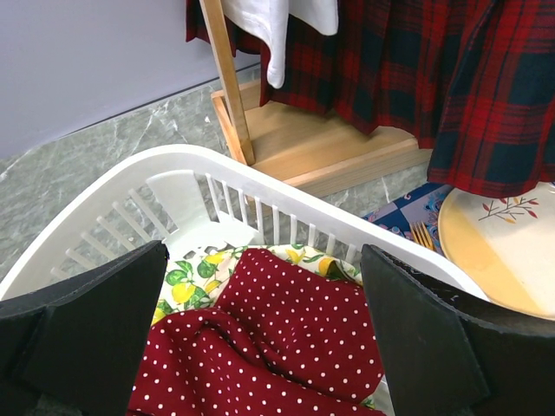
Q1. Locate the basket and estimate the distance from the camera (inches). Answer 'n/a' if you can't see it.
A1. x=285, y=188, 12.8 in

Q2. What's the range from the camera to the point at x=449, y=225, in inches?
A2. 17.9 in

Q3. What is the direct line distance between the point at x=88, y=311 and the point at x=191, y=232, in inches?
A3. 15.2 in

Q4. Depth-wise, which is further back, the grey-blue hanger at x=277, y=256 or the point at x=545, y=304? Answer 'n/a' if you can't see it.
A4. n/a

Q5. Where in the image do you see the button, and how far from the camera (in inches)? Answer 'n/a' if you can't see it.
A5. n/a

